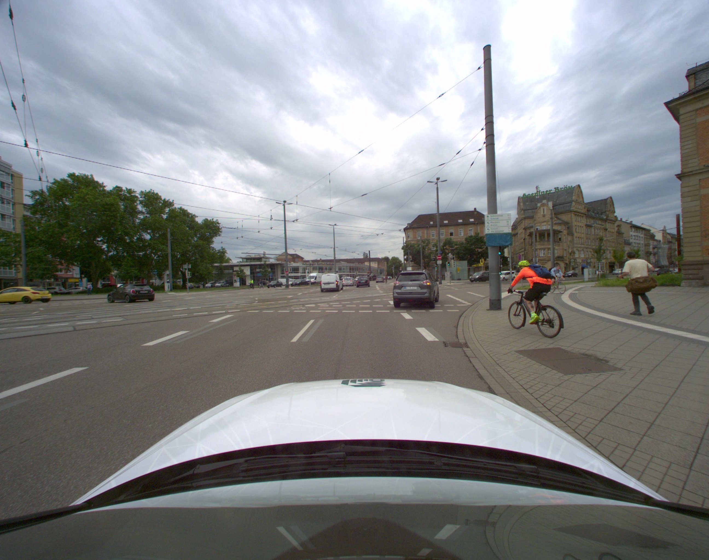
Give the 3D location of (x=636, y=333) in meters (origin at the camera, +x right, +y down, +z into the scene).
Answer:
(5.83, 1.15, 5.58)

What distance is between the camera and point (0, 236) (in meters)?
38.0

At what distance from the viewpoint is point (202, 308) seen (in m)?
13.0

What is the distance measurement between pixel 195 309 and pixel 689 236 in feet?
90.3

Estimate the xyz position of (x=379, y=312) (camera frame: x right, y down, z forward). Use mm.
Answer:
(807, 1348, 10553)

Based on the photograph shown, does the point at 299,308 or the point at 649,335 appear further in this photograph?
the point at 299,308

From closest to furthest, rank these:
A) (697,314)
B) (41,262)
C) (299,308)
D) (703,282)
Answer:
1. (697,314)
2. (299,308)
3. (703,282)
4. (41,262)

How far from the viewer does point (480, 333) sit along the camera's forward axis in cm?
665

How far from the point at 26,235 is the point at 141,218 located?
14.0 meters

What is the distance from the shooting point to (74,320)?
10.1m

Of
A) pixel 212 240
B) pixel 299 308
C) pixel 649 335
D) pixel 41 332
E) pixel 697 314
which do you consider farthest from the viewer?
pixel 212 240

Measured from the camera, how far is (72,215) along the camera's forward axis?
42.1 metres

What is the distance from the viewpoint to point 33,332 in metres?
7.43

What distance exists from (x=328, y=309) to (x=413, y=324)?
468 cm

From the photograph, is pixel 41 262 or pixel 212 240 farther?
pixel 212 240

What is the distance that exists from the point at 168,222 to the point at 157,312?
6020 centimetres

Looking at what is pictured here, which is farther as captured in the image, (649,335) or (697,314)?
(697,314)

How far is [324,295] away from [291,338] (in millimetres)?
13471

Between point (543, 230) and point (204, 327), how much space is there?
8153cm

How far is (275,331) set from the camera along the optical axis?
7.24 m

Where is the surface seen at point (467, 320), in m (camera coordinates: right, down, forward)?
(3.45, 1.33, 8.50)

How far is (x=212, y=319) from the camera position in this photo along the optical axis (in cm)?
927

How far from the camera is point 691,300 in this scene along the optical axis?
31.9 ft
